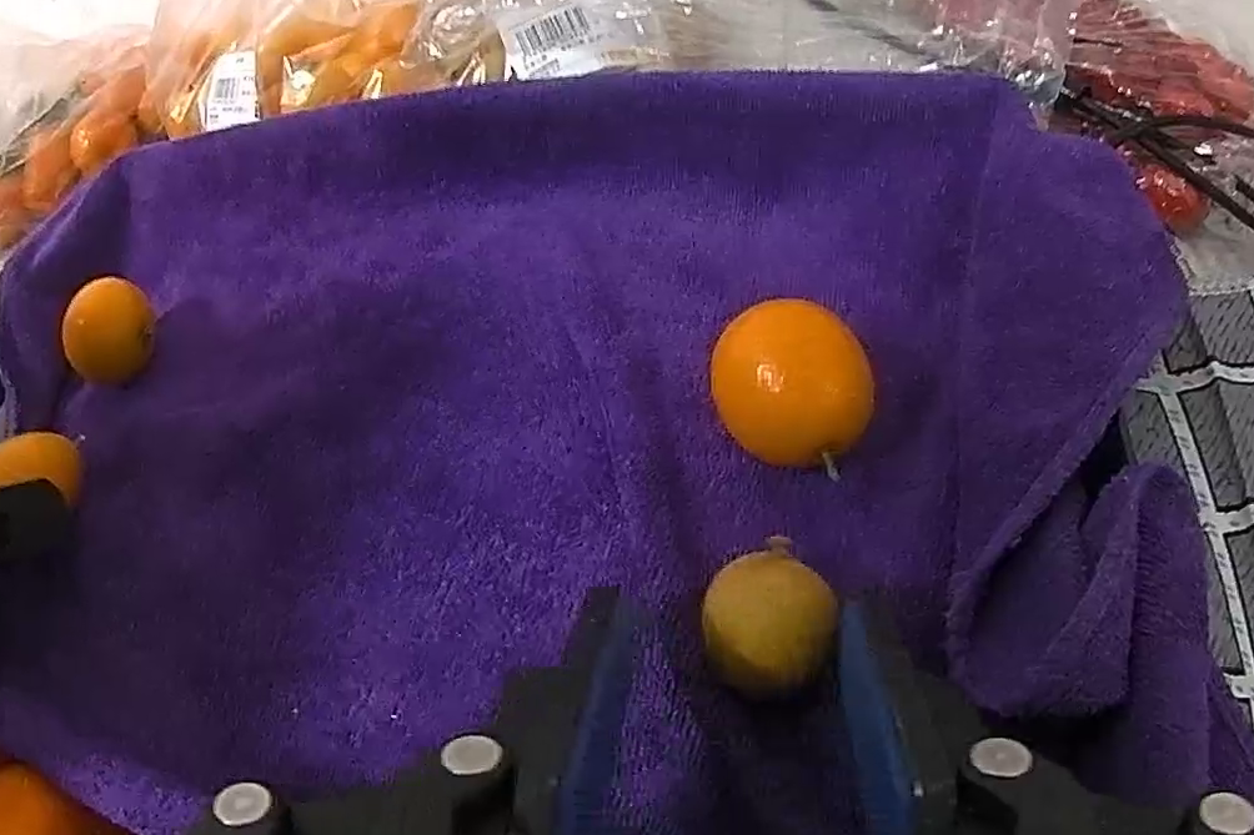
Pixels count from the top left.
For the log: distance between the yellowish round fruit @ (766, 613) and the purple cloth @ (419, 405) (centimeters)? 11 cm.
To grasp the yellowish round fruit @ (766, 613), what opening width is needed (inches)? 1 in.
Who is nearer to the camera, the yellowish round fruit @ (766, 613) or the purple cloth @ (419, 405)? The yellowish round fruit.
